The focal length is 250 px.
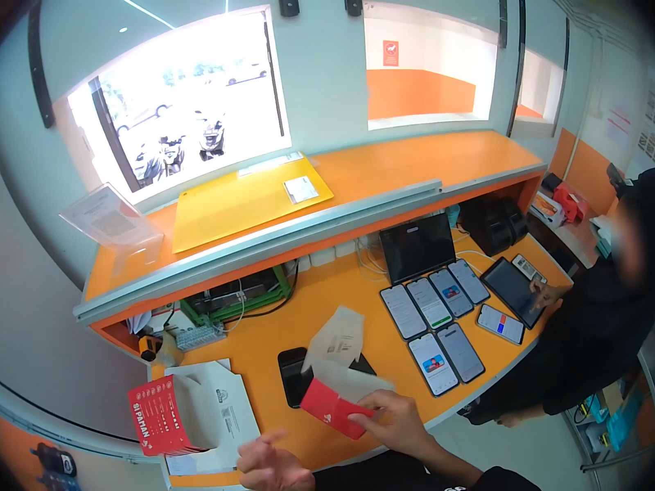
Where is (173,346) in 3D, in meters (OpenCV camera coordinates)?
(-0.427, 0.279, 0.560)

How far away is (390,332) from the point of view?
60.8 cm

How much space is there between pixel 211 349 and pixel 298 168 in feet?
1.768

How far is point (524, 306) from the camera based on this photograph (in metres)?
0.587

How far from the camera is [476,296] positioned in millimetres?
650

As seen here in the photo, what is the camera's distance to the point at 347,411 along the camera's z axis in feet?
0.986

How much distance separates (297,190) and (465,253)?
591mm

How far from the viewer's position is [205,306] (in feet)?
2.036

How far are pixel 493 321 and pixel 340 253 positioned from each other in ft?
1.722

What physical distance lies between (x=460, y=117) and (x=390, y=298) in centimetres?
73.6

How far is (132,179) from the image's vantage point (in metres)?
1.681

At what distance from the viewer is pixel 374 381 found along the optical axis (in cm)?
47.4

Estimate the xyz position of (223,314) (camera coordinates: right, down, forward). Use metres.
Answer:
(-0.287, 0.189, 0.631)

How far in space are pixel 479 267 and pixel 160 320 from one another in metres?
0.978

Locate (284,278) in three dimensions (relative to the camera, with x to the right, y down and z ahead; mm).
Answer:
(-113, 87, 644)

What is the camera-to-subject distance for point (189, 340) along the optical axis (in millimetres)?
586

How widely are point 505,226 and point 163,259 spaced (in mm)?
1026

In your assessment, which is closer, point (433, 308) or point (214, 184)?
point (214, 184)

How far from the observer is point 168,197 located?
1.800 feet
